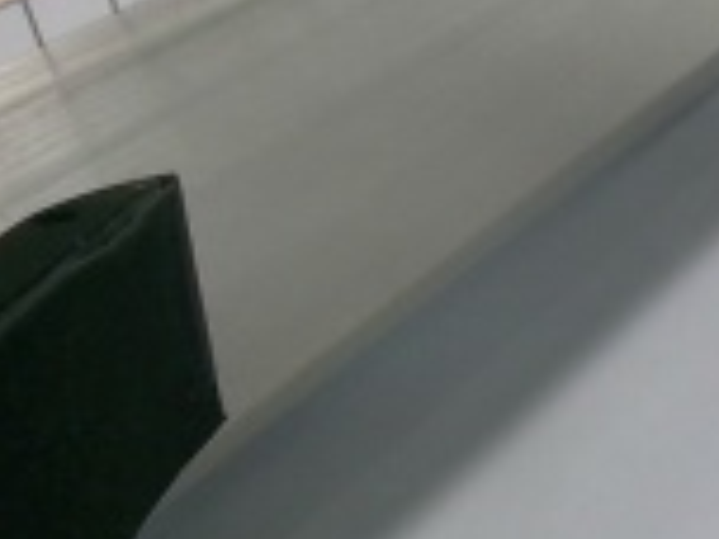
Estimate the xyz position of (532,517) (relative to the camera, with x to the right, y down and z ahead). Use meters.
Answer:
(0.041, 0.059, 0.243)

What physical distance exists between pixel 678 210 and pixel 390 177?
0.289 feet

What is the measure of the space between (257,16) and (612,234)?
0.461ft

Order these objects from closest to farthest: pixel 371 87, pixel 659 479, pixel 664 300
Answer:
pixel 659 479, pixel 664 300, pixel 371 87

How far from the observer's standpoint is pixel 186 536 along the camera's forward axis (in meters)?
0.25

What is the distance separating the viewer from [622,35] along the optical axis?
336mm

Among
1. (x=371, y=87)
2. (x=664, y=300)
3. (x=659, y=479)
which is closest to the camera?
(x=659, y=479)

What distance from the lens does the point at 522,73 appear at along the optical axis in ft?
1.07

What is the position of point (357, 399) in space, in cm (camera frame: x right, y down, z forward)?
(0.1, 3.3, 27.1)

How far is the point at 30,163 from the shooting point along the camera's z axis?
0.32m

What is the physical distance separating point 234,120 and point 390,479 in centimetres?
12.4

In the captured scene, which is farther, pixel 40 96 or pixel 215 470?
pixel 40 96

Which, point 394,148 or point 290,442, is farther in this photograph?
point 394,148

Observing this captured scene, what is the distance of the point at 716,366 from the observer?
265 millimetres

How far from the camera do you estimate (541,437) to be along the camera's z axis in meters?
0.26

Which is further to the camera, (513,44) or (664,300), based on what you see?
(513,44)

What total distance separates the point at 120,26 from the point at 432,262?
0.14 meters

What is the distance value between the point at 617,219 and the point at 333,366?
0.10 meters

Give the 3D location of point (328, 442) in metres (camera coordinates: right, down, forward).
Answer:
(-0.006, 0.042, 0.264)

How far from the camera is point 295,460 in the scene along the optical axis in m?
0.26

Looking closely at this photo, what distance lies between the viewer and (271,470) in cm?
26.0

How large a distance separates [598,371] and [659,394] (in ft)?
0.06

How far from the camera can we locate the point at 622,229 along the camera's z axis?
300 mm
